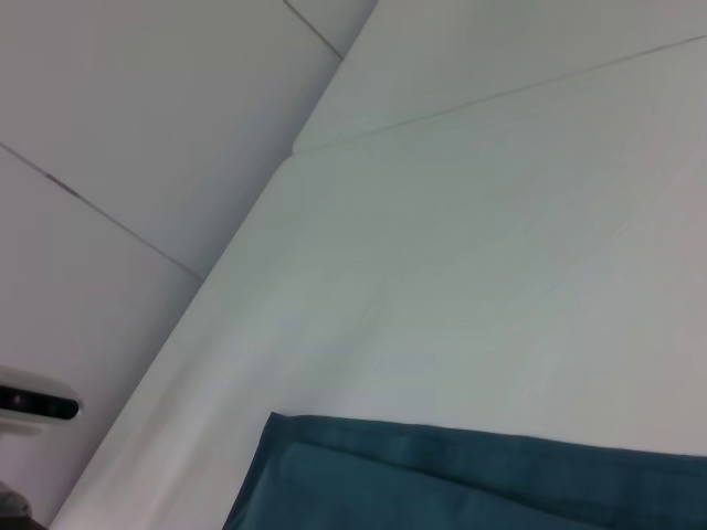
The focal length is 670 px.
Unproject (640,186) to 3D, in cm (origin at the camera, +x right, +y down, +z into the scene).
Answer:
(16.7, -4.8, 40.3)

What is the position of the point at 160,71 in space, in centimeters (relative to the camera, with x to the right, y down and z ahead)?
(-26.3, -25.9, 89.0)

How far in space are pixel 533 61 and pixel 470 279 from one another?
23.1 centimetres

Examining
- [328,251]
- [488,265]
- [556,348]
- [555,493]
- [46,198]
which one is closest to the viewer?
[555,493]

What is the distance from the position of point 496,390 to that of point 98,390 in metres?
0.654

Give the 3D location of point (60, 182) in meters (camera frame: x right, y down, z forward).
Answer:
(-0.375, -0.106, 0.844)

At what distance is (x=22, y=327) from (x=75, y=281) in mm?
82

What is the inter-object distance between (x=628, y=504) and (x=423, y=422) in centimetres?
15.0

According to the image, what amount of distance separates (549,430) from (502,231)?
16.9cm

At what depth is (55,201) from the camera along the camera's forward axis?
0.842 meters

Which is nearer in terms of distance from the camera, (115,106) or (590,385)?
(590,385)

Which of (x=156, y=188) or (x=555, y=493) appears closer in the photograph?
(x=555, y=493)

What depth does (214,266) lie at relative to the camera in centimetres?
90.2

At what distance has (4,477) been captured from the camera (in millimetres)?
820

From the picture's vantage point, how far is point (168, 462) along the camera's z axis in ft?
2.193

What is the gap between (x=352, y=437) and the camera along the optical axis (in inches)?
17.41

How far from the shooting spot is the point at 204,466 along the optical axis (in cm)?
60.5

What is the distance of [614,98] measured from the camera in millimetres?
470

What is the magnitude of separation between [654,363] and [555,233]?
0.128m

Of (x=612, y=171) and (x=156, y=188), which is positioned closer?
(x=612, y=171)

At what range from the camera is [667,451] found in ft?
0.972

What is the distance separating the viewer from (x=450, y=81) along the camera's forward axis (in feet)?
2.252

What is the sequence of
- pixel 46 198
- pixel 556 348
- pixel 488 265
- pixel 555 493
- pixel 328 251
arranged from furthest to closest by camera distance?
pixel 46 198, pixel 328 251, pixel 488 265, pixel 556 348, pixel 555 493
